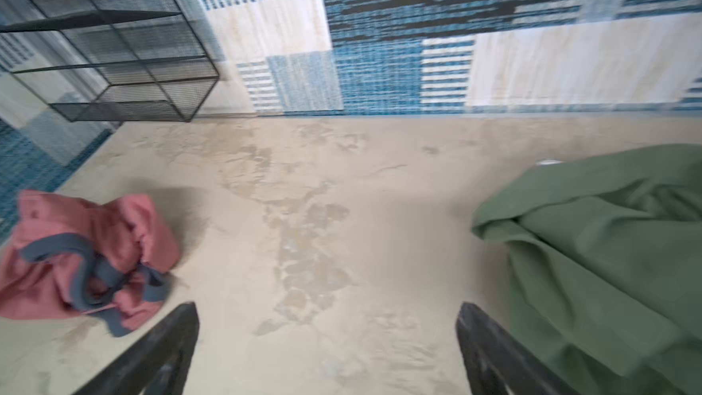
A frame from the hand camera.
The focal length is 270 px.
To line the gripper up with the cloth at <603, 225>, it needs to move 16.8 centimetres right.
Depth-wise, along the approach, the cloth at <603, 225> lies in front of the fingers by 6.7 centimetres.
